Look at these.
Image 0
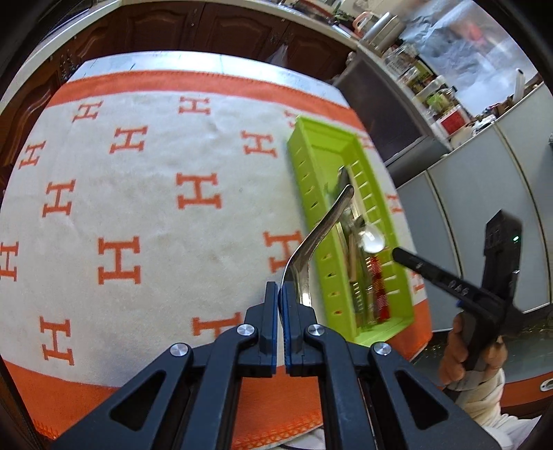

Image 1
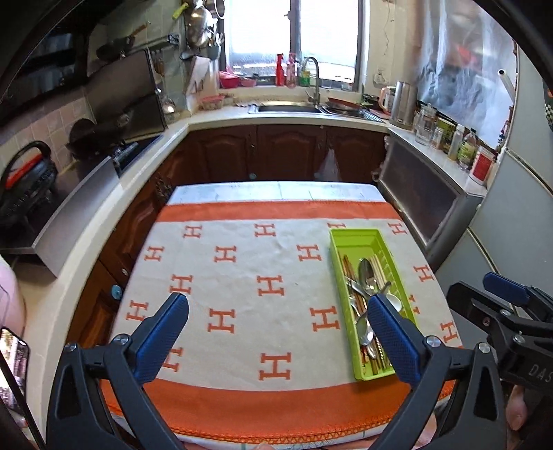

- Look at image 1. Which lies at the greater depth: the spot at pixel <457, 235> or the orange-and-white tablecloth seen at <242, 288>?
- the spot at pixel <457, 235>
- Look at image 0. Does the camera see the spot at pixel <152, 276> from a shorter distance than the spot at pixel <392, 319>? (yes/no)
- yes
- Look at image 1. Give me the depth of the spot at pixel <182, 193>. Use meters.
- around 0.609 metres
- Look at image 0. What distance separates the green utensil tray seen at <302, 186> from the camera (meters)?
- around 0.262 metres
